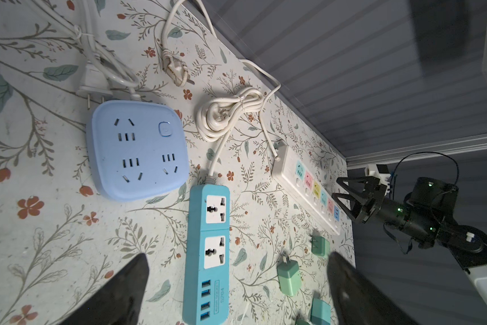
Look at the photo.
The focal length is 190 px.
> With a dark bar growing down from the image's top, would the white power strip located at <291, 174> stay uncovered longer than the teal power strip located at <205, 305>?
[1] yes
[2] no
[2]
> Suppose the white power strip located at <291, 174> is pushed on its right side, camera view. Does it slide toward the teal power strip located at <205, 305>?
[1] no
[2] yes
[2]
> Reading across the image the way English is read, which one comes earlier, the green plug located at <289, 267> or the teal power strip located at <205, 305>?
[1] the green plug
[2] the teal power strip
[2]
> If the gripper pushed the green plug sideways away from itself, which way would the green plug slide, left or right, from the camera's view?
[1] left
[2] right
[2]
